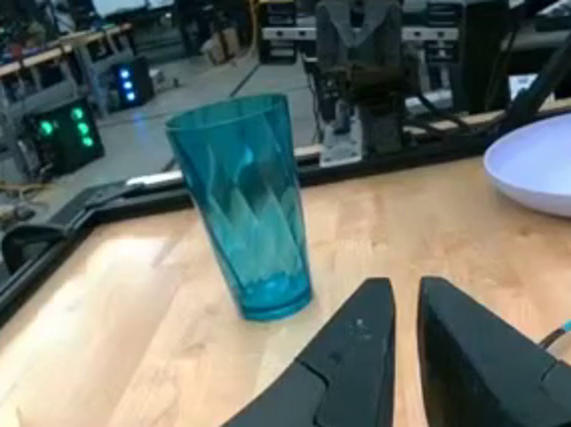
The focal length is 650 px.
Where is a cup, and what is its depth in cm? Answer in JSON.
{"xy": [232, 136], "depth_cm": 43.9}
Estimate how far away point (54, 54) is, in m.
4.864
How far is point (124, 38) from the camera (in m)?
5.484
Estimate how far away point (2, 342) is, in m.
0.553
